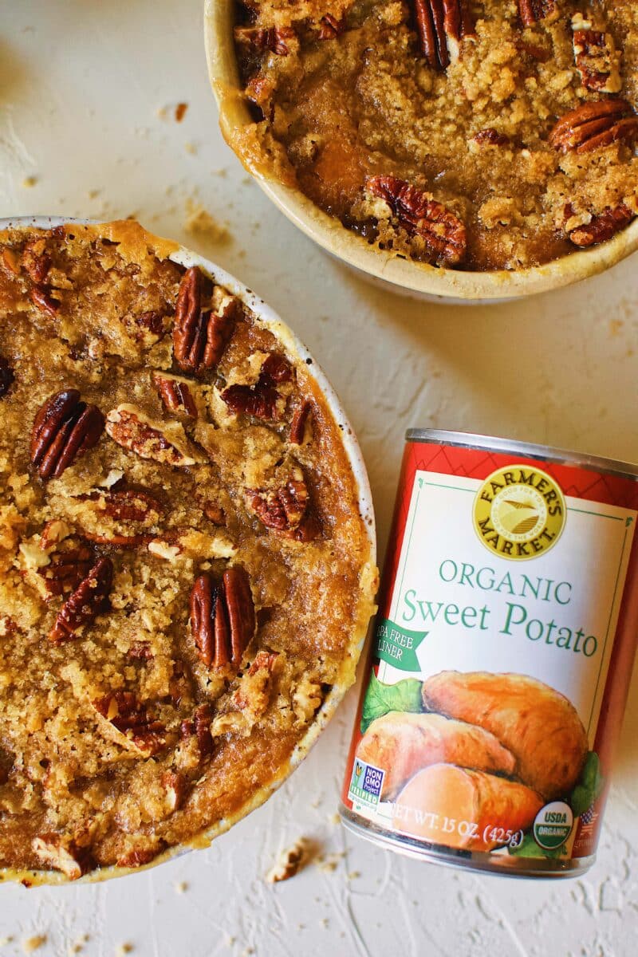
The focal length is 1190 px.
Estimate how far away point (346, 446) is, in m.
0.35
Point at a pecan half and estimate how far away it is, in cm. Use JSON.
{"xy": [201, 324], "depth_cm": 34.7}
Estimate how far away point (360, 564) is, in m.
0.35
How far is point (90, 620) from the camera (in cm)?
35.0
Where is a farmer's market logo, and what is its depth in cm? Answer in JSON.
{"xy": [519, 512], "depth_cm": 32.5}
